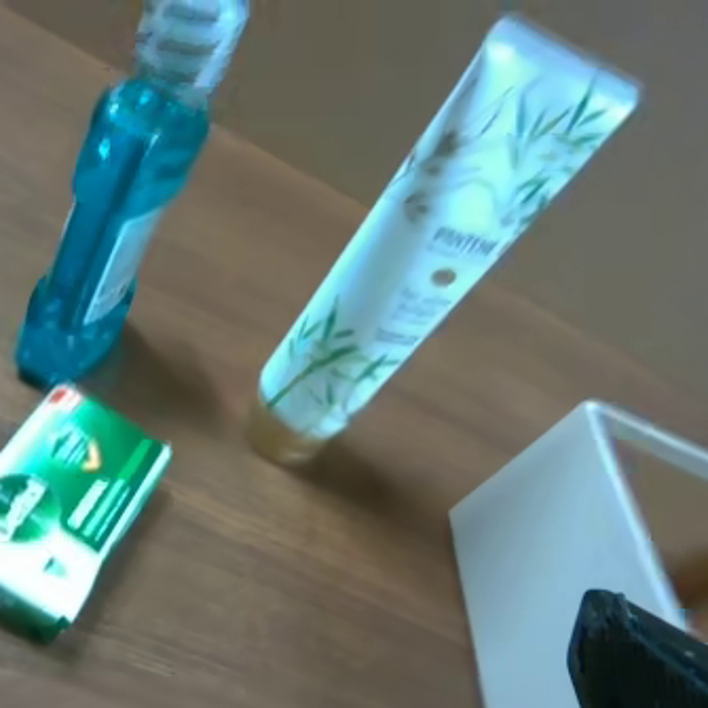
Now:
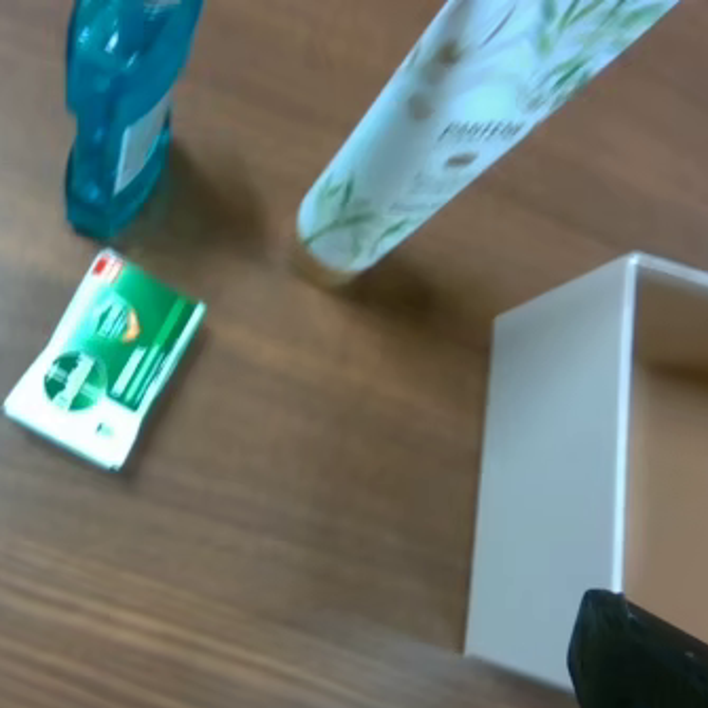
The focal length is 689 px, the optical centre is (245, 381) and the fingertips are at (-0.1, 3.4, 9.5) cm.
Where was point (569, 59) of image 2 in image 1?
[533, 177]
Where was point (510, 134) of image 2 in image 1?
[483, 254]
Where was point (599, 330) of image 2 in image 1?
[575, 481]
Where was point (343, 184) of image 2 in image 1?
[323, 318]
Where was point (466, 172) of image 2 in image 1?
[446, 294]
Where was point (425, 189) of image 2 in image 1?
[407, 313]
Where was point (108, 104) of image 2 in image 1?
[124, 182]
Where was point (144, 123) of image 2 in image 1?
[142, 228]
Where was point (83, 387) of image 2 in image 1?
[30, 516]
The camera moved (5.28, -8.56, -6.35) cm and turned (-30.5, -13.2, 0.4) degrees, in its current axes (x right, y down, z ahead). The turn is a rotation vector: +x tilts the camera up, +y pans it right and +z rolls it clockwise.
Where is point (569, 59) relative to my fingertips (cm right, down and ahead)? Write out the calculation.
In image 1: (533, 177)
Lens distortion: small
Corrected for the turn = (533, 177) rotated by (30.5, 13.2, -0.4) degrees = (943, -471)
Shift in y = -471 - 59 = -530 px
Pixels from centre = -471 - 381 = -852 px
Depth = (focal length * move down - pixels from centre * move ahead) / shift = (689 * (-8.56) - (-852) * (-6.35)) / (-530) = (-5897.84 - 5410.2) / (-530) = -11308.04 / (-530) = 21.3 cm
Right of the camera ≈ 10.1 cm
Down from the camera ≈ -10.1 cm
From the fingertips = (right, down, depth) - fingertips = (10.1, -10.1, 21.3) - (-0.1, 3.4, 9.5) = (10.2, -13.5, 11.8) cm
Would closing now pinch that exact spot? no
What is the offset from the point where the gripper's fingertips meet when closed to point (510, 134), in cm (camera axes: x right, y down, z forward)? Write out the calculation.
In image 1: (483, 254)
Lens distortion: small
Corrected for the turn = (483, 254) rotated by (30.5, 13.2, -0.4) degrees = (802, -284)
Shift in y = -284 - 134 = -418 px
Pixels from centre = -284 - 381 = -665 px
Depth = (focal length * move down - pixels from centre * move ahead) / shift = (689 * (-8.56) - (-665) * (-6.35)) / (-418) = (-5897.84 - 4222.75) / (-418) = -10120.59 / (-418) = 24.2 cm
Right of the camera ≈ 9.4 cm
Down from the camera ≈ -8.8 cm
From the fingertips = (right, down, depth) - fingertips = (9.4, -8.8, 24.2) - (-0.1, 3.4, 9.5) = (9.5, -12.2, 14.7) cm
Would closing now pinch that exact spot? no
